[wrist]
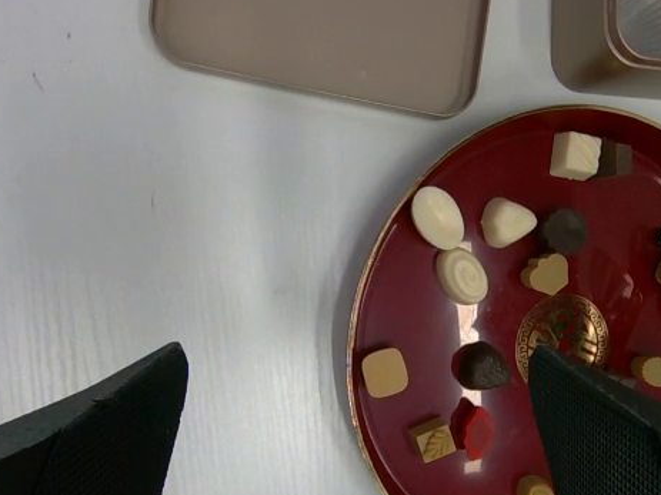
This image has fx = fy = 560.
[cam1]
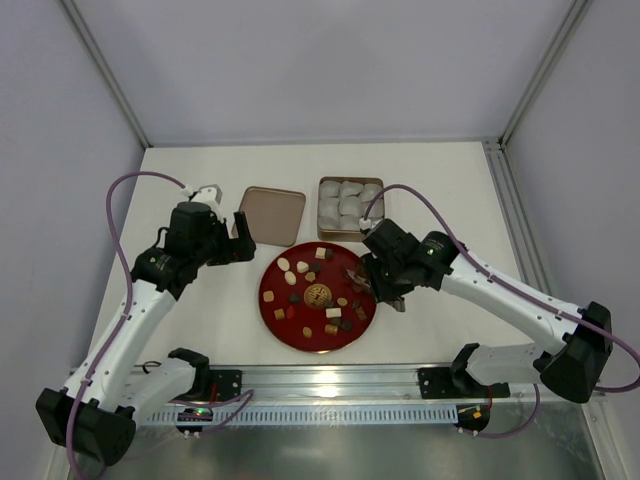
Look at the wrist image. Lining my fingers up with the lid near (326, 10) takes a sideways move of 19 mm left.
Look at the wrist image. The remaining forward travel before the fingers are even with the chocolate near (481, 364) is 100 mm.
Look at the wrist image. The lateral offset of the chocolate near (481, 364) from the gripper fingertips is 72 mm right.
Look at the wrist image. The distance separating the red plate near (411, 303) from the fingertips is 191 mm.
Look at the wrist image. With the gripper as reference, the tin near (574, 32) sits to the right.
